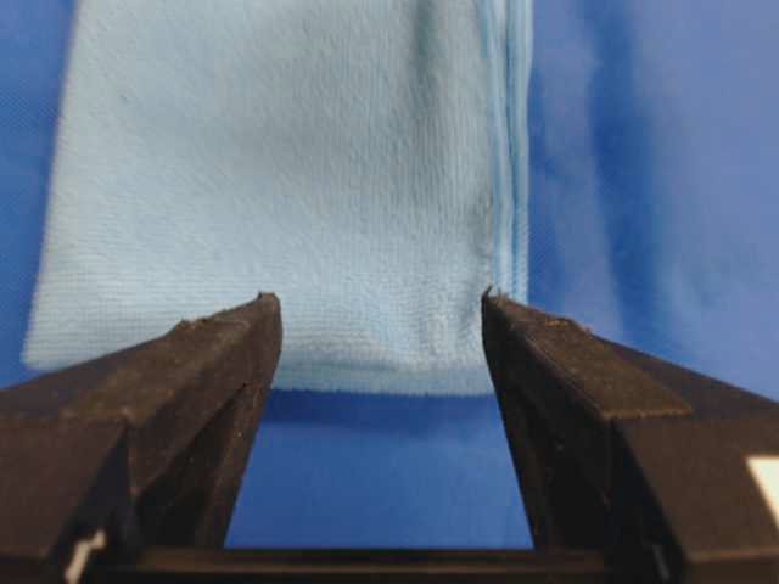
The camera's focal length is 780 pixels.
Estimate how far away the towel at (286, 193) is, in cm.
22.8
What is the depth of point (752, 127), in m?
0.229
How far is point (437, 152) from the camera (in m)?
0.220
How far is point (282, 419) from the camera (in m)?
0.212
